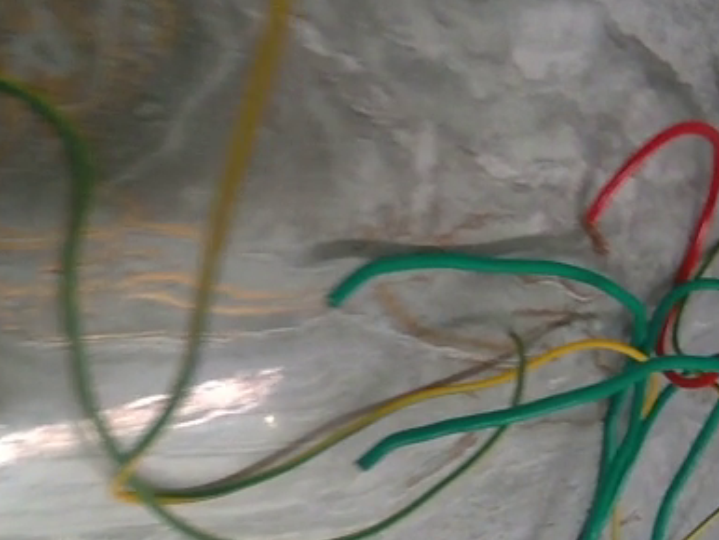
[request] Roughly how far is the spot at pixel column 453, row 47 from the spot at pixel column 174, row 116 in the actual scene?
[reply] About 54 millimeters.
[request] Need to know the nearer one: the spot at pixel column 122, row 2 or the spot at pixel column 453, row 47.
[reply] The spot at pixel column 122, row 2.
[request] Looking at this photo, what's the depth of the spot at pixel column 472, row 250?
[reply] About 153 millimeters.
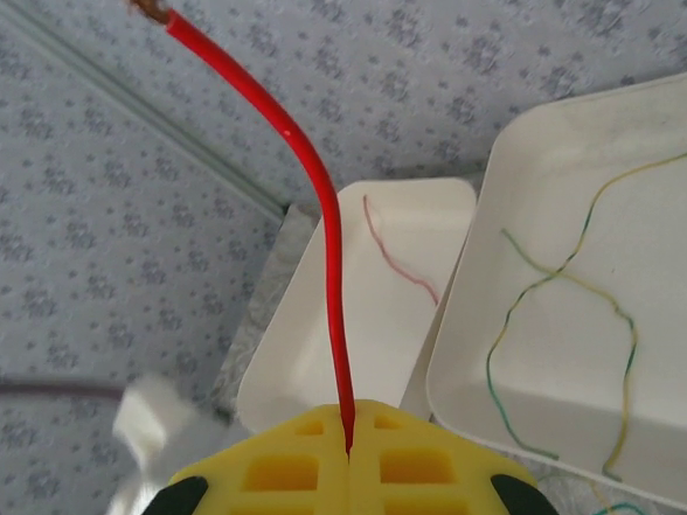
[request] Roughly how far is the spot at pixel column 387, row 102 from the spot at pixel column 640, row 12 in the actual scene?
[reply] About 282 millimeters.
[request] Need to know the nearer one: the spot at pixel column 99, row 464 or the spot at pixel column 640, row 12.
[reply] The spot at pixel column 640, row 12.
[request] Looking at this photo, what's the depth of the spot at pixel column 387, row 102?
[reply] About 585 millimeters.
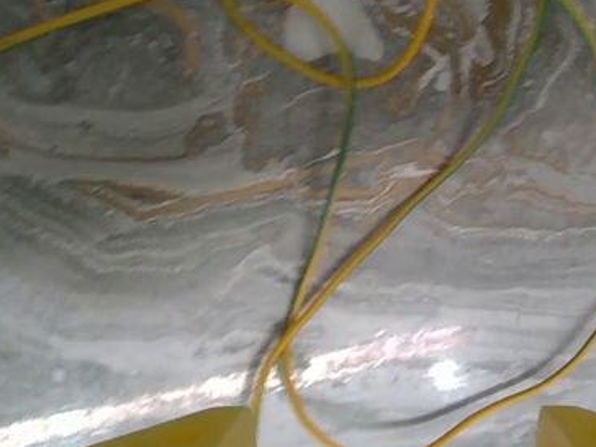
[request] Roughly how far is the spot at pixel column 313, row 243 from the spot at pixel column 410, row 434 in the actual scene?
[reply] About 59 millimeters.
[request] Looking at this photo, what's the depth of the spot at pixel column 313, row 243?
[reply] About 144 millimeters.
